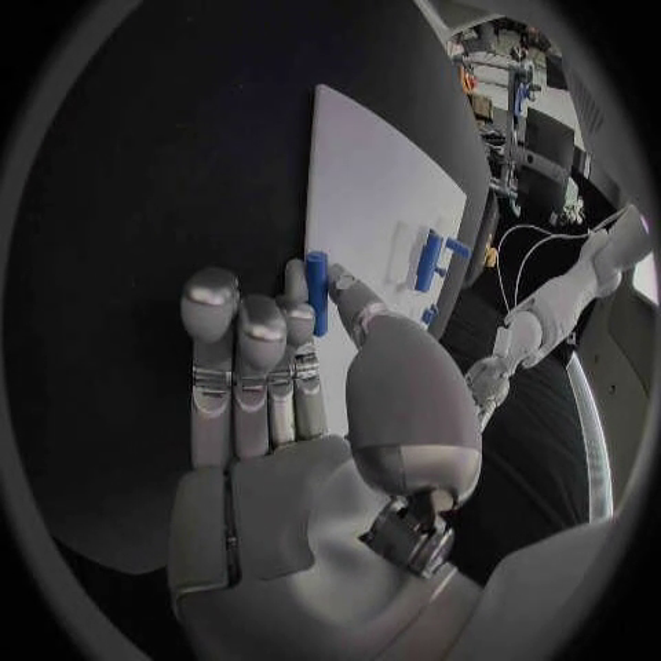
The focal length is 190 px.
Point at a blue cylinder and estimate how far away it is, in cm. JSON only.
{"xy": [427, 262], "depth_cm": 20.0}
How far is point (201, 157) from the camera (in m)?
0.065
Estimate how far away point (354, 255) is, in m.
0.156
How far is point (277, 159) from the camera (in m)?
0.089
